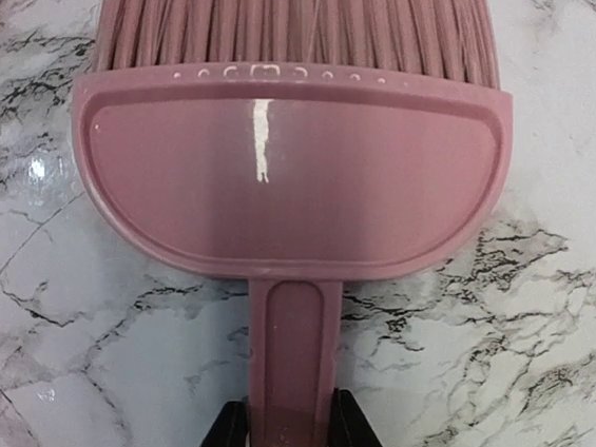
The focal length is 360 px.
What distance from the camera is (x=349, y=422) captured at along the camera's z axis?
0.079 metres

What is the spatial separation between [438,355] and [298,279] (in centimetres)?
5.0

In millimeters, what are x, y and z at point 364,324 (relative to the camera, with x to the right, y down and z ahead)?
(18, 27, 95)

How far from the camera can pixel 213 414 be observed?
0.092m

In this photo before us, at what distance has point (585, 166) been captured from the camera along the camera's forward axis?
100 millimetres

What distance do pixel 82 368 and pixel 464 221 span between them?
0.116m

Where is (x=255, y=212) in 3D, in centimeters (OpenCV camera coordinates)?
(-1.0, -0.3, 8.3)

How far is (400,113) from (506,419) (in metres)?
0.107

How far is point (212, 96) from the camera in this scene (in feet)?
0.265

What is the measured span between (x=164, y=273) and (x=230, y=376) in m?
0.034

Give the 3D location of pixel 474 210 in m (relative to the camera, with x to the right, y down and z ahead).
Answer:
(0.046, -0.004, 0.088)

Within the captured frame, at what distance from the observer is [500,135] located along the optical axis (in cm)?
8.8

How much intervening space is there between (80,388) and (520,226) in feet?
0.472

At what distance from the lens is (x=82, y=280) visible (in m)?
0.089

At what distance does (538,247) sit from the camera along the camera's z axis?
0.324ft

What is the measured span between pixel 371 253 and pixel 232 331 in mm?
41

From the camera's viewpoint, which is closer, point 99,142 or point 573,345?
point 99,142

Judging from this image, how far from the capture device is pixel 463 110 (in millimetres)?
85

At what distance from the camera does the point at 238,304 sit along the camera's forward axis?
0.092 m
